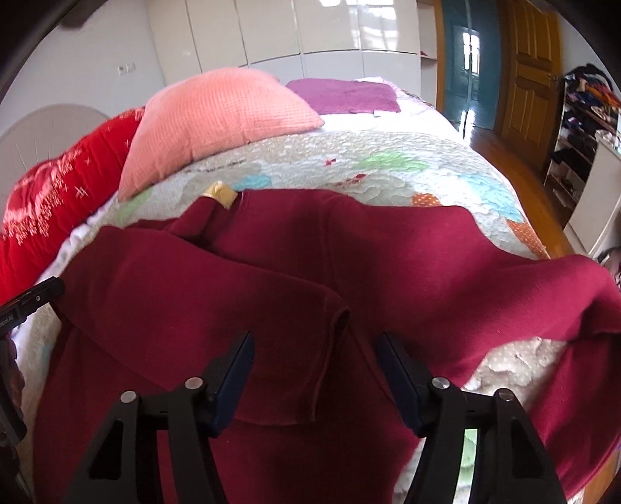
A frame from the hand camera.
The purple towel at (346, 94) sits 499 mm from the camera.
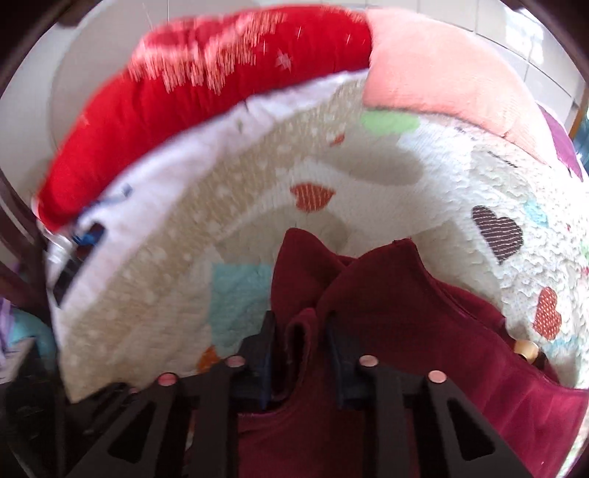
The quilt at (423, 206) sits 197 mm from the camera.
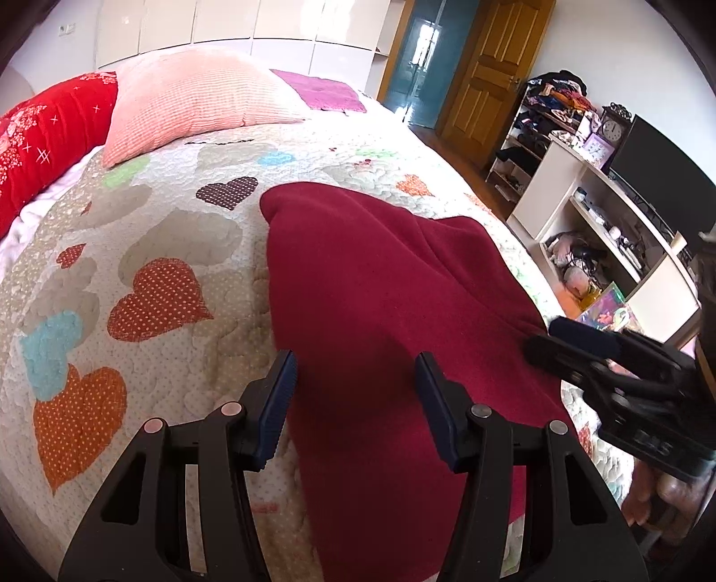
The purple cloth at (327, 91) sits 624 mm from the camera.
